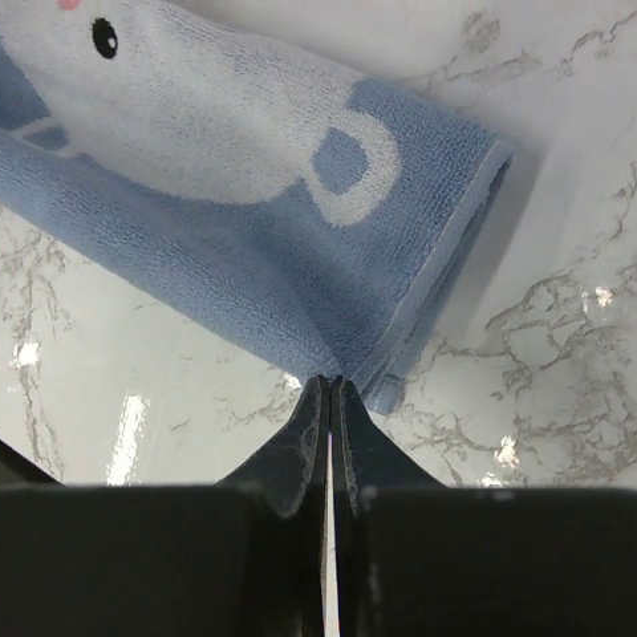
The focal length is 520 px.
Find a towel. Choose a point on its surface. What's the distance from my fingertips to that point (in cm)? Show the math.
Where the fingertips would meet: at (331, 392), depth ≈ 14.9 cm
Towel: at (283, 195), depth ≈ 19.4 cm
Forward = object depth − fingertip depth = 19.4 − 14.9 = 4.5 cm
Right of the fingertips ≈ -1.9 cm
Down from the fingertips ≈ -6.7 cm
Straight-line distance = √(forward² + right² + down²) = √(4.5² + (-1.9)² + (-6.7)²) = 8.3 cm
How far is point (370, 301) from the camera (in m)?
0.181
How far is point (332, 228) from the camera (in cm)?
18.8
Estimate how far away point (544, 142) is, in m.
0.173
